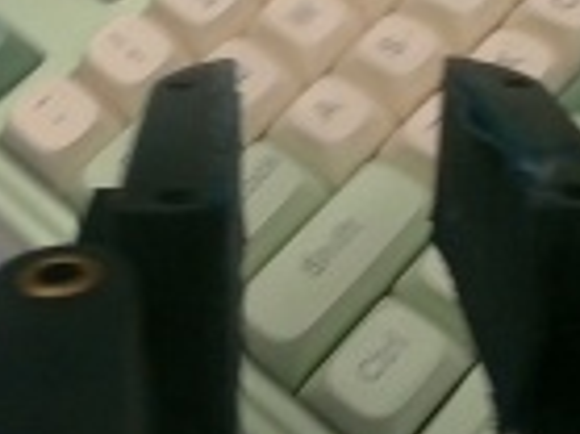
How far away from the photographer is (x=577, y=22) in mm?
167

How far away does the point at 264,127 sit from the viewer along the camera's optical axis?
0.168 metres

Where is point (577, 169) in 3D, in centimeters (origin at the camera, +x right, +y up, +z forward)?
(2.8, 0.5, 8.7)

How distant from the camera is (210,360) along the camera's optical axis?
3.40 inches

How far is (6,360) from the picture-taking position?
6.9 cm

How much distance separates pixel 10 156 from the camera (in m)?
0.170

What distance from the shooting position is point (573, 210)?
81 mm

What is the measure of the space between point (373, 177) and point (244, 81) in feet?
0.106

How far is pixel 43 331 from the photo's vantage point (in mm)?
72

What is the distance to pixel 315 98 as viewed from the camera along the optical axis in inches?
6.49

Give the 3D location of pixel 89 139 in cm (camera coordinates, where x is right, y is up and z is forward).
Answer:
(-3.6, 1.4, 16.4)

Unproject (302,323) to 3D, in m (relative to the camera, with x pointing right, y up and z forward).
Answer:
(0.002, -0.017, 0.143)

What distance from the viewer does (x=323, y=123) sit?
6.36 inches
